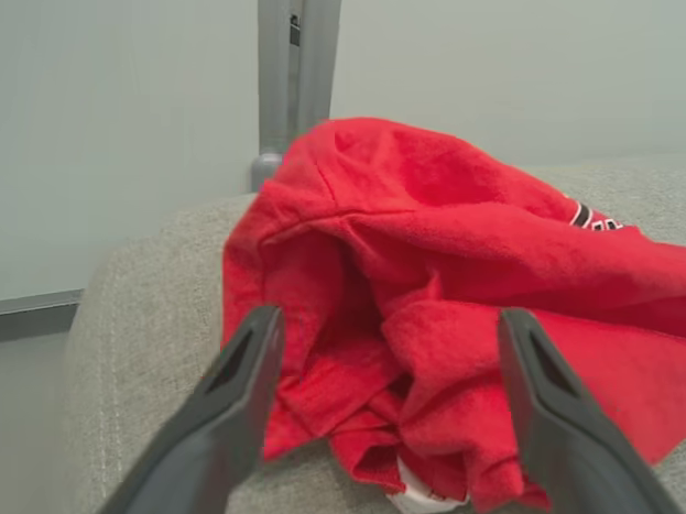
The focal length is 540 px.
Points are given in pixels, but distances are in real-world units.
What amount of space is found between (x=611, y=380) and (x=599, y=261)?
0.036 metres

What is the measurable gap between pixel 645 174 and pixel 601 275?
29.2 cm

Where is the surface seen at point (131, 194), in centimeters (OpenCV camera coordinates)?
(-22.4, -6.6, 58.6)

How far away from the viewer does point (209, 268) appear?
0.922 ft

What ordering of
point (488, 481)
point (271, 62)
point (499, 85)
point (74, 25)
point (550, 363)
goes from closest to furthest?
point (550, 363)
point (488, 481)
point (74, 25)
point (271, 62)
point (499, 85)

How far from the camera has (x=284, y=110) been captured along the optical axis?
58.8 cm

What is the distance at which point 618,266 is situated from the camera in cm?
14.3

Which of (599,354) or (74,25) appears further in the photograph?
(74,25)

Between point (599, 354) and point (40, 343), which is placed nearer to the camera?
point (599, 354)

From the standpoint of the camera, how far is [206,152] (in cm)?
58.5

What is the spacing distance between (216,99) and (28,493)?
42.6cm

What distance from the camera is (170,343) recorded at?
9.67 inches

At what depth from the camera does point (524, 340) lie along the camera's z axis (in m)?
0.095

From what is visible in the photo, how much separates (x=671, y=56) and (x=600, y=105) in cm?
11.3

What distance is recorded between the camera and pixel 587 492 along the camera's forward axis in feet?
0.222

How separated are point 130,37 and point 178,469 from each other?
50.7 centimetres

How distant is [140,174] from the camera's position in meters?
0.576

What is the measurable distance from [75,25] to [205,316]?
14.08 inches

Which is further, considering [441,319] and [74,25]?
[74,25]

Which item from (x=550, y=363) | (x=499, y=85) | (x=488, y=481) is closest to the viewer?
(x=550, y=363)

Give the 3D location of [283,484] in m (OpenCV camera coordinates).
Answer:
(-0.020, 0.080, 0.185)

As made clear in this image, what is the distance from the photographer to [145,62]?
20.17 inches

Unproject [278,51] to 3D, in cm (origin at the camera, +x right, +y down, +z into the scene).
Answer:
(-6.4, -20.6, 54.9)
